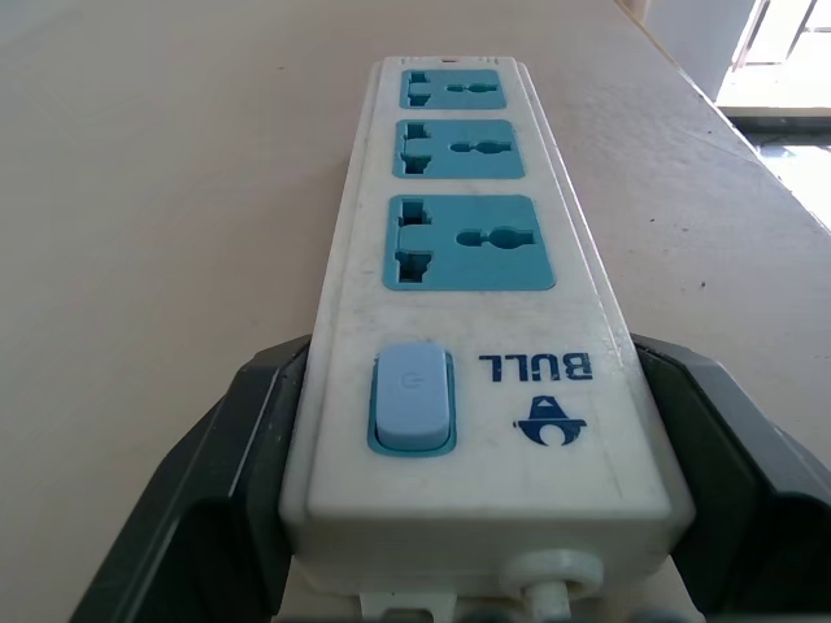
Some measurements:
Q: The switch: how wide?
A: 0.011 metres wide.
Q: Give me the range from the camera to the power strip.
A: Maybe 0.072 metres.
Q: Not the pixel distance, the real one: how far is the switch located at (413, 409) from the power strip located at (483, 451)?
A: approx 0.011 metres
